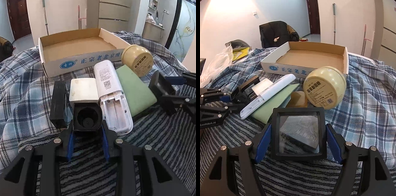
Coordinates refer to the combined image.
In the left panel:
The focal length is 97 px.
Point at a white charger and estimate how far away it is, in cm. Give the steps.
Pixel: (83, 89)
Edge pixels: (69, 92), (97, 89)
Apparent size = √((97 − 69)² + (92 − 89)²) = 28 px
Actual size ≈ 4.5 cm
Depth = focal length × actual size / apparent size = 97 × 4.5 / 28 = 15.6 cm
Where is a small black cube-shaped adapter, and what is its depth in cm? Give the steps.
Pixel: (87, 116)
Edge pixels: (73, 116), (101, 116)
Apparent size = 101 − 73 = 28 px
Actual size ≈ 3.0 cm
Depth = focal length × actual size / apparent size = 97 × 3.0 / 28 = 10.4 cm
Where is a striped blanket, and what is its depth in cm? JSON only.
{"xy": [159, 149], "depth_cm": 8.5}
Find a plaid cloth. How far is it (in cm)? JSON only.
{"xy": [9, 88], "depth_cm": 15.5}
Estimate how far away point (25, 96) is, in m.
0.153
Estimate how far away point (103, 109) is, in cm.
13.7
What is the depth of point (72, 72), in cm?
20.4
